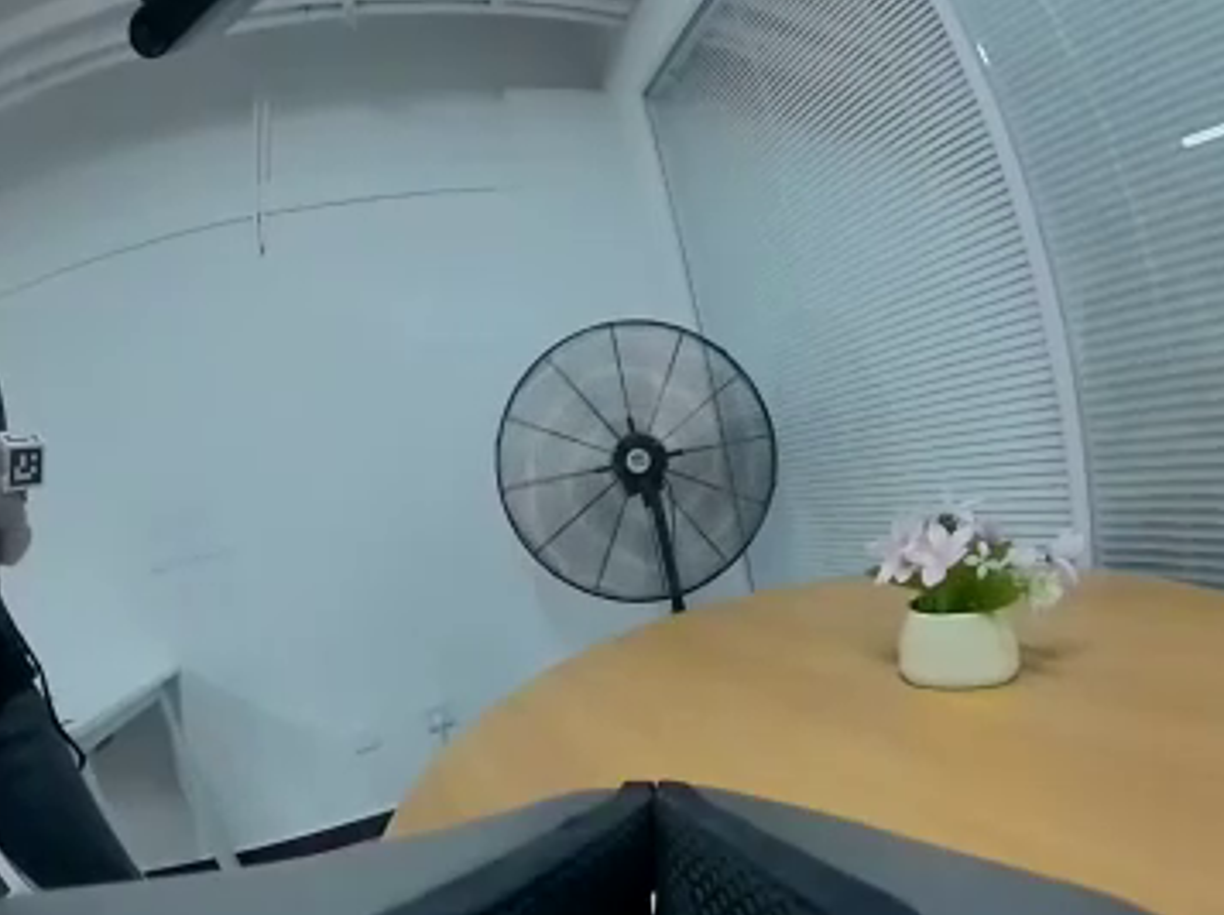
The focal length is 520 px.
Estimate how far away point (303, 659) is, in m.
1.393
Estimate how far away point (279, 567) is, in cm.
136.8
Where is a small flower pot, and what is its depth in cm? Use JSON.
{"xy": [954, 652], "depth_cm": 45.7}
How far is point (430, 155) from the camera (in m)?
1.495
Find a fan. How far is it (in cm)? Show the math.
Location: (632, 433)
Opposite edges: (536, 361), (735, 560)
Span in pixels = √((735 - 536)² + (560 - 361)²) = 281 px
Real span ≈ 76.2 cm
Depth = focal length × real span / span in pixels = 520 × 76.2 / 281 = 141.0 cm
